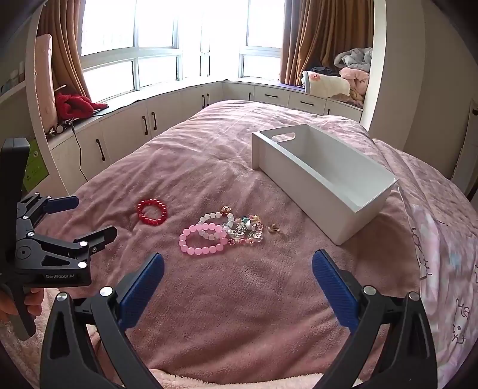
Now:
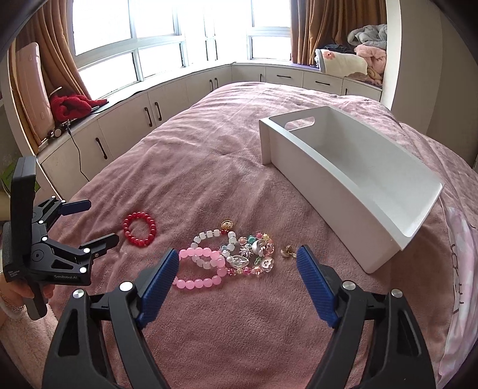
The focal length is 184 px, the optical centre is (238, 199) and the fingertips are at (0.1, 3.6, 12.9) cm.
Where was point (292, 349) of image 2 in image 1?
[283, 299]
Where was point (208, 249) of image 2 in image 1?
[213, 224]
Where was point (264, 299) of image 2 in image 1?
[257, 260]
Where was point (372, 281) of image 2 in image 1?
[341, 250]
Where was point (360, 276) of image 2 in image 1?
[330, 245]
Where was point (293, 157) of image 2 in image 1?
[278, 162]
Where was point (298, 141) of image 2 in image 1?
[283, 150]
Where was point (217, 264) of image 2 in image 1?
[220, 235]
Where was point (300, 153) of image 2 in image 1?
[285, 158]
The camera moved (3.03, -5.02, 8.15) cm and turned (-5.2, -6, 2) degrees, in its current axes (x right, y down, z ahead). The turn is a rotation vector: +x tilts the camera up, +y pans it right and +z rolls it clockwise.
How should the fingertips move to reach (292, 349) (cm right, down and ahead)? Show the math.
Match in image 1: (283, 299)
Lens distortion: too large to triangulate
Depth by eye ≈ 14.6 cm
Right of the camera ≈ 6.0 cm
Down from the camera ≈ 16.7 cm
From the fingertips = (right, down, depth) - fingertips = (6.0, 16.7, 14.6) - (0.1, 3.6, 12.9) = (5.9, 13.1, 1.7) cm
If I closed now, would that point be between the fingertips? no
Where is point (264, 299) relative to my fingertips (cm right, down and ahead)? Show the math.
Match in image 1: (257, 260)
Lens distortion: too large to triangulate
Depth by eye ≈ 19.1 cm
Right of the camera ≈ 3.0 cm
Down from the camera ≈ 11.8 cm
From the fingertips = (right, down, depth) - fingertips = (3.0, 11.8, 19.1) - (0.1, 3.6, 12.9) = (2.9, 8.2, 6.2) cm
If I closed now, would that point be between the fingertips? no
